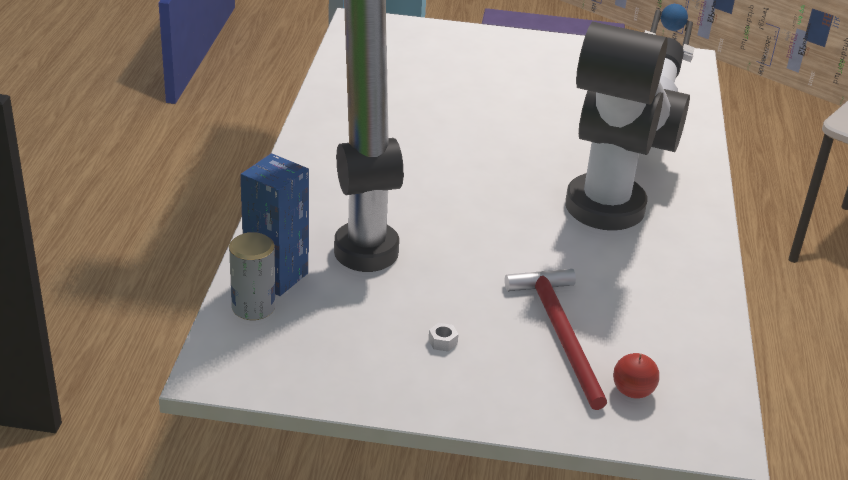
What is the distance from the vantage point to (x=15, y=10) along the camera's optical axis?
4.641 metres

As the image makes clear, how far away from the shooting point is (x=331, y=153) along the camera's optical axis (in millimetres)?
2245

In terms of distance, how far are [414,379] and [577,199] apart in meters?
0.516

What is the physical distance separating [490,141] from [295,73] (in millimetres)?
2175

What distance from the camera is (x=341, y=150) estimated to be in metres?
1.879

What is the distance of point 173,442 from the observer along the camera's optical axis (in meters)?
2.874

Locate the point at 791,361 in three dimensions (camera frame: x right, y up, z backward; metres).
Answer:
(0.972, -0.321, -3.241)

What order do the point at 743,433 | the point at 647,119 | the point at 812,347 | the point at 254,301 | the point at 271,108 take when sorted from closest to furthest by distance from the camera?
the point at 743,433, the point at 254,301, the point at 647,119, the point at 812,347, the point at 271,108

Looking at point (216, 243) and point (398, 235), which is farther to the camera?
point (216, 243)

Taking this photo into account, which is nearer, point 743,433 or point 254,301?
point 743,433

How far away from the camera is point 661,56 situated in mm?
1868

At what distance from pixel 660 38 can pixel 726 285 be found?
424 mm

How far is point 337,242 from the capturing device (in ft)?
6.447

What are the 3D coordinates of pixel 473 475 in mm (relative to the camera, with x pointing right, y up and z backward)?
(115, -546, -2844)

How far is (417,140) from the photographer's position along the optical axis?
229.9cm

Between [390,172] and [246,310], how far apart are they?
0.302m

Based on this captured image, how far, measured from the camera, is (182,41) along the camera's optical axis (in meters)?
4.125
